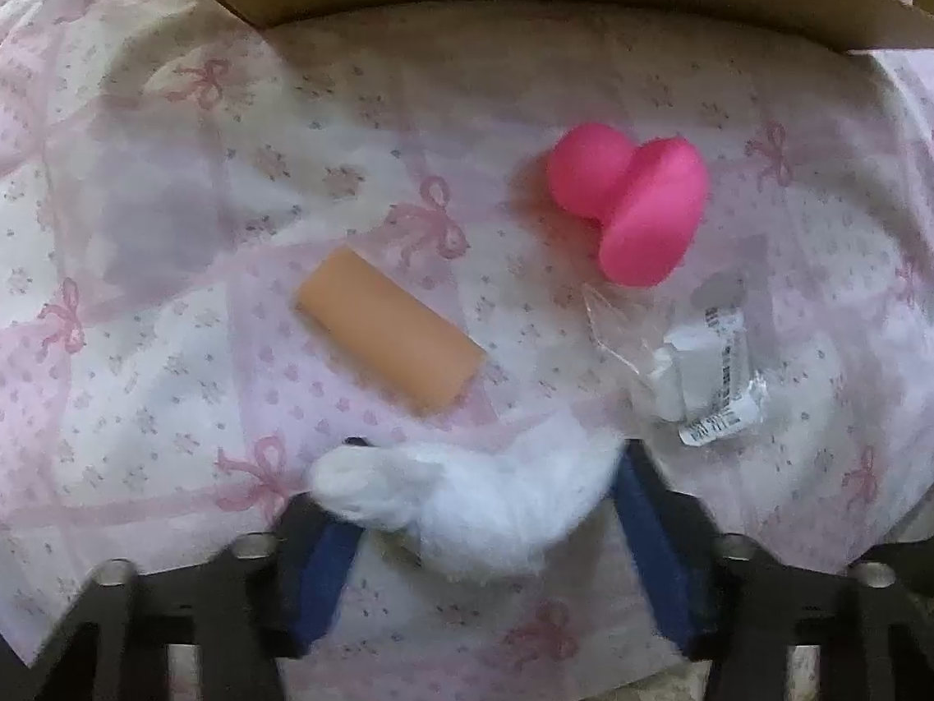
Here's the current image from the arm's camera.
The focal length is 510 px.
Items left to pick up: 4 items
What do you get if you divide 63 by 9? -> It's seven
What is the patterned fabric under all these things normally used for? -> Fabric like this is normally used to cover a surface such as a table or bed.
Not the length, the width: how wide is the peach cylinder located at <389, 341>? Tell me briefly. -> 2.4 cm or so.
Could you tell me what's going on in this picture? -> A gripper with dark jaws is at a soft white item above a pale fabric printed with pink bows and small flowers. An orange cylinder, a bright pink rounded object and a clear plastic packet with white contents lie on the fabric. The edge of something brown shows at the top.
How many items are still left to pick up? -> There are 4 items left to pick up.
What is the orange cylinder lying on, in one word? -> Fabric
